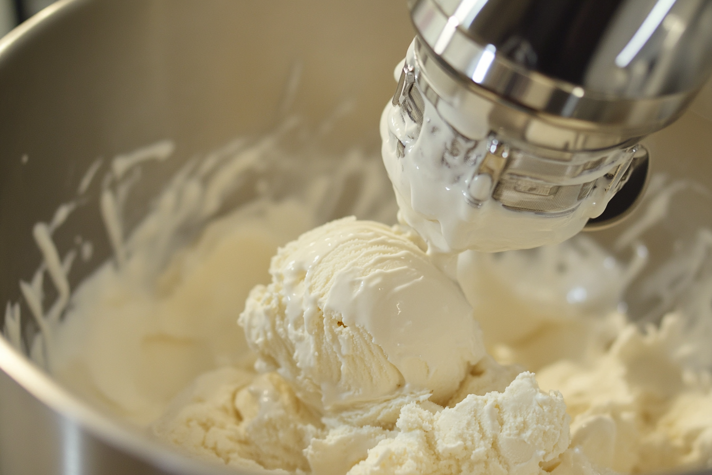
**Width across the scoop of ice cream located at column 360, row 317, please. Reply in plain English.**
Around 2.6 inches, I'd say.

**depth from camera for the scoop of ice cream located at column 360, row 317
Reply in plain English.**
Close to 10.1 inches.

